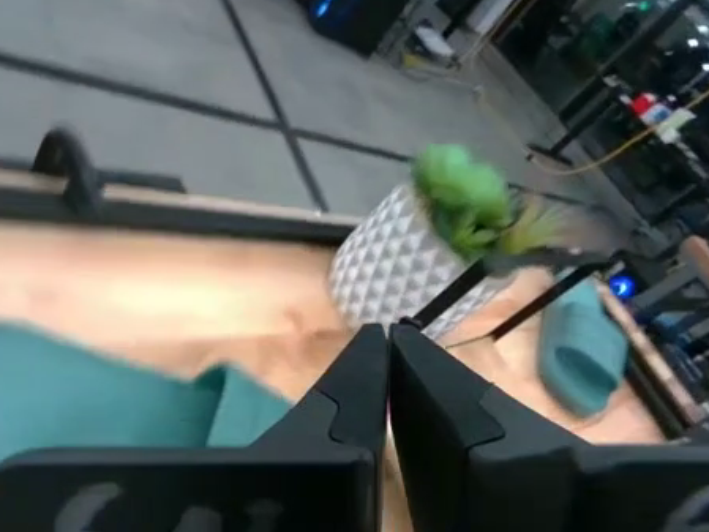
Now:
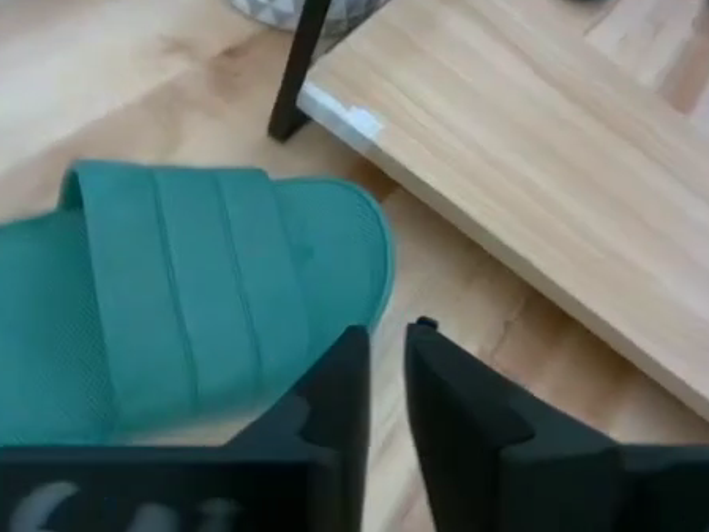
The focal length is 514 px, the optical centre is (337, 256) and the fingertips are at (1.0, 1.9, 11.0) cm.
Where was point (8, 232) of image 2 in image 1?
[148, 377]
